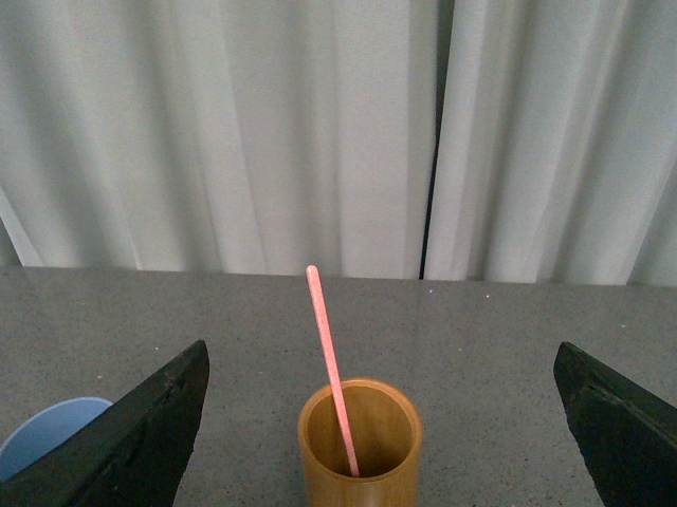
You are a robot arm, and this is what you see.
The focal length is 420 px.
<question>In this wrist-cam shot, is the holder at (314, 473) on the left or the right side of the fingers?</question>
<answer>left</answer>
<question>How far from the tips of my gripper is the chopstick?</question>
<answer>202 mm</answer>
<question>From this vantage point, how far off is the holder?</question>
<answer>256 mm</answer>
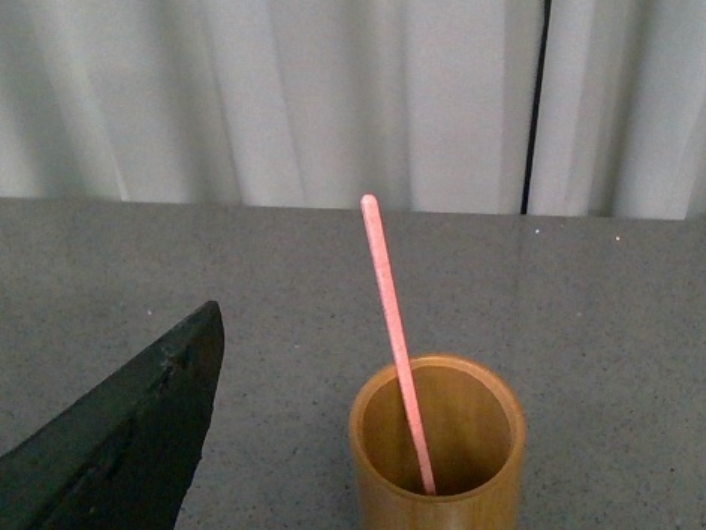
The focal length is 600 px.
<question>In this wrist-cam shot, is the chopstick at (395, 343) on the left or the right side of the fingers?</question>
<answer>left</answer>
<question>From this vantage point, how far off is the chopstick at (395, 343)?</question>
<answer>295 mm</answer>
